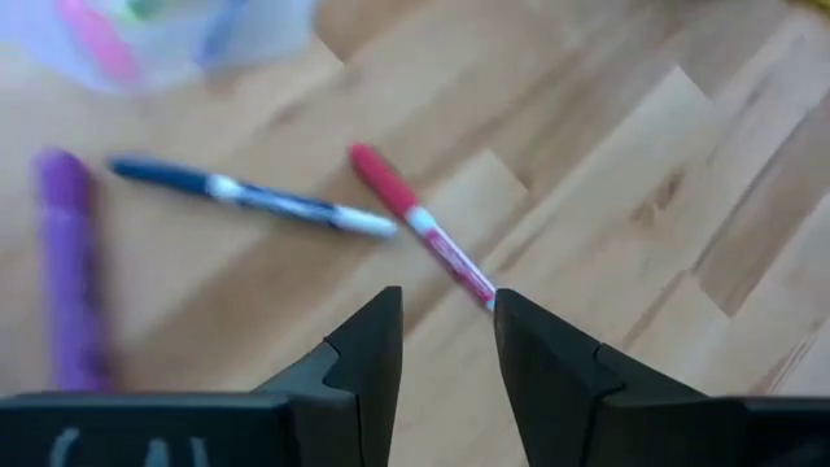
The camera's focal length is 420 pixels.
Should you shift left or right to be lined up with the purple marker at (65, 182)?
left
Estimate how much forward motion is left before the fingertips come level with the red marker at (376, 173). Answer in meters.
0.116 m
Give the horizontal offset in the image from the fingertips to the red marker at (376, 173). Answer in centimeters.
left by 3.2 cm
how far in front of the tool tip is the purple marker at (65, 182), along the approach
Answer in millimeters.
86 mm
